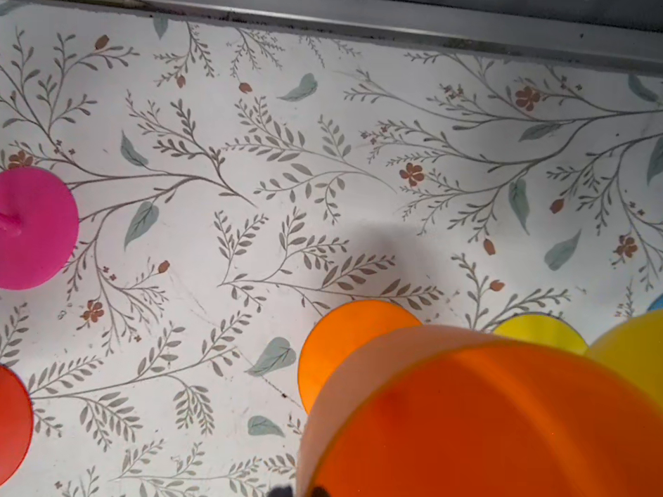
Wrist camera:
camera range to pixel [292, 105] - 32 centimeters
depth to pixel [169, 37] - 32 centimeters
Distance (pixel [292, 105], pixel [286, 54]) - 3 centimeters
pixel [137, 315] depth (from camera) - 29 centimeters
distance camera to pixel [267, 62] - 32 centimeters
